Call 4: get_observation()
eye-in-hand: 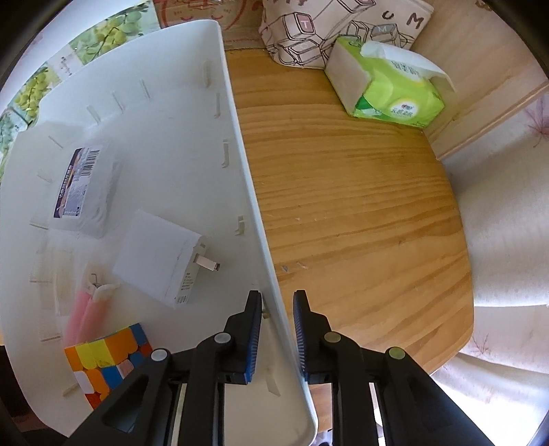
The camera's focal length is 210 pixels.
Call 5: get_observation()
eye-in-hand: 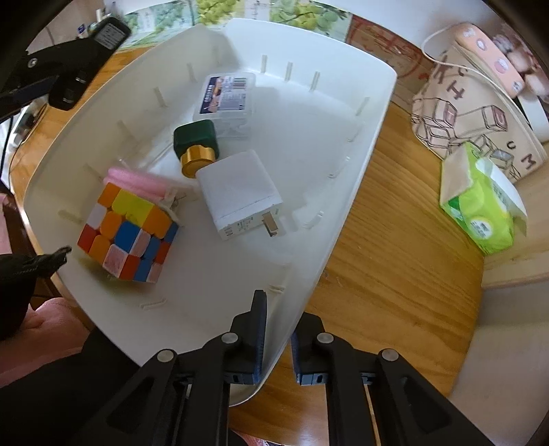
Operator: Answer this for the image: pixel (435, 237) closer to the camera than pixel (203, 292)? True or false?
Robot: false
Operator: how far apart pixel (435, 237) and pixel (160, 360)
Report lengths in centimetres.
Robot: 35.9 cm
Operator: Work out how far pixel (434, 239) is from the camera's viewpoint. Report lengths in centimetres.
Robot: 26.2 cm
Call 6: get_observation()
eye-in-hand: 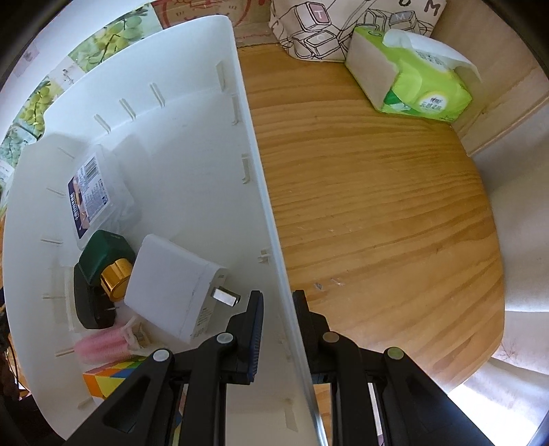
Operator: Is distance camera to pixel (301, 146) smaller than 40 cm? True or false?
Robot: true
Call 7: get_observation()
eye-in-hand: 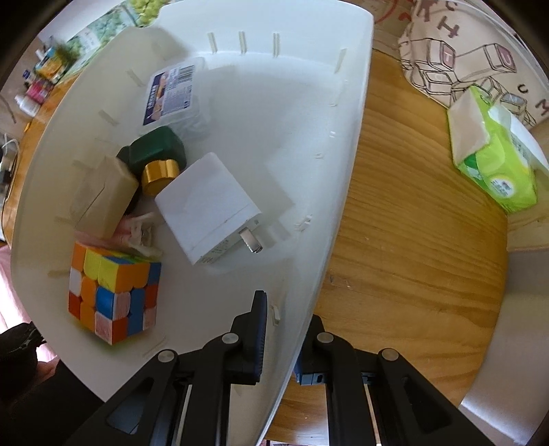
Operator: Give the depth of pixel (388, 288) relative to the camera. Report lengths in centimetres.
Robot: 19.6 cm
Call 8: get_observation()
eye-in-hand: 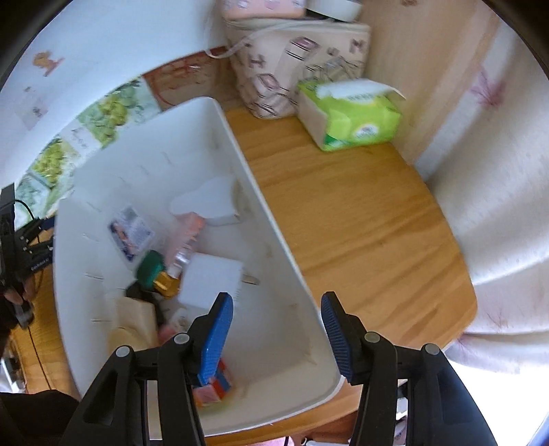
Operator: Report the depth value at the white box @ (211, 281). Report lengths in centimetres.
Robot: 18.8 cm
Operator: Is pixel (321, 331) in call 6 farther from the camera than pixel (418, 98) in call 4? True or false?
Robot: false
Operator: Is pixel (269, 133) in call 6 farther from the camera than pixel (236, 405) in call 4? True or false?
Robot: true
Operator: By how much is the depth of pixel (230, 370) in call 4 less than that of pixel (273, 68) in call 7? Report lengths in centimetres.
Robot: 9.9 cm
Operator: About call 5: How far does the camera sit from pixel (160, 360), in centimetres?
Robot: 5.6 cm
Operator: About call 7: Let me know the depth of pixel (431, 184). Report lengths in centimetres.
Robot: 20.4 cm
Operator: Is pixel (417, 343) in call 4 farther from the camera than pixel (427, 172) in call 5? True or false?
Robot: false
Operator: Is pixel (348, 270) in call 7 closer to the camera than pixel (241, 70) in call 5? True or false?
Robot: true
